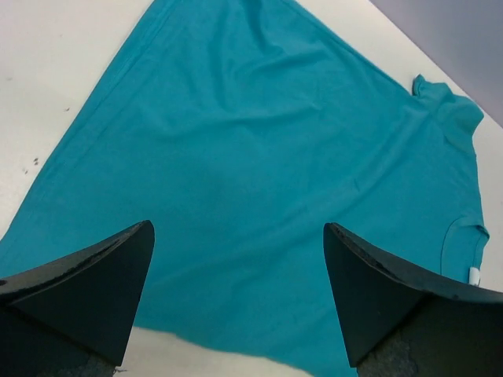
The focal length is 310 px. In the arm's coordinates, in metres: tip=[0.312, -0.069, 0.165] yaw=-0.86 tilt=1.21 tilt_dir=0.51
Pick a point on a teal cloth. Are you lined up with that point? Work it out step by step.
Teal cloth: at (234, 127)
Where the gripper would land if lowered straight down: (169, 249)
Gap right in the picture: about 0.058 m
Gap up in the picture: about 0.130 m
Picture right, in the arm's axes = (cos(yaw), sin(yaw)) = (cos(-0.86), sin(-0.86)) = (0.652, -0.758)
Picture up, in the arm's axes = (-sin(yaw), cos(yaw)) = (0.758, 0.652)
Move = gap right * picture right + gap up * picture up = 0.058 * (0.652, -0.758) + 0.130 * (0.758, 0.652) = (0.136, 0.041) m
Target = tip + move = (0.312, -0.069) + (0.136, 0.041) = (0.448, -0.028) m
Length of the move = sqrt(0.136^2 + 0.041^2) = 0.142 m
Lined up (within 0.02 m)? 0.142 >= 0.02, so no
